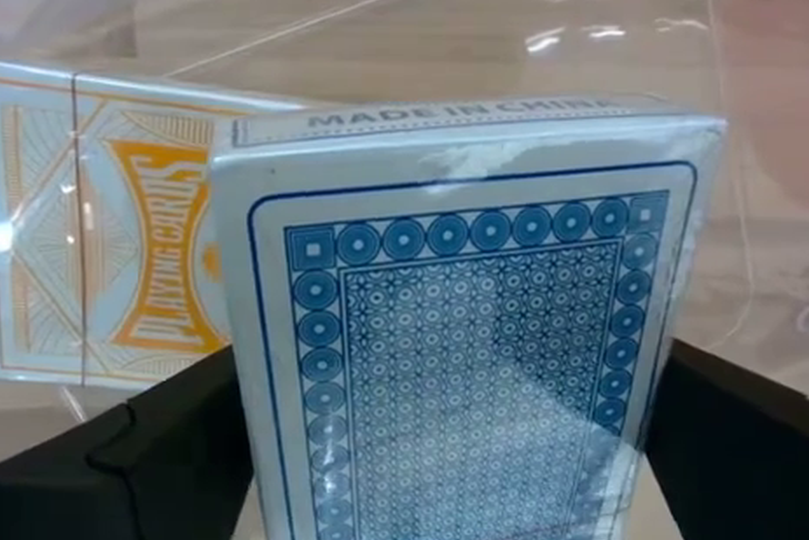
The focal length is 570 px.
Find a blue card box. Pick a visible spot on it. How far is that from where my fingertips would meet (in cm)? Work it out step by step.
Where the fingertips would meet: pixel (447, 352), depth ≈ 11.0 cm
Blue card box: pixel (462, 336), depth ≈ 7.8 cm
Forward = object depth - fingertip depth = 7.8 - 11.0 = -3.2 cm
Right of the fingertips ≈ -0.1 cm
Down from the fingertips ≈ -0.8 cm
Distance = √(forward² + right² + down²) = √((-3.2)² + (-0.1)² + (-0.8)²) = 3.3 cm
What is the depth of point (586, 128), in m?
0.07
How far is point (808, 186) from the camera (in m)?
0.14
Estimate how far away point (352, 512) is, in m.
0.09
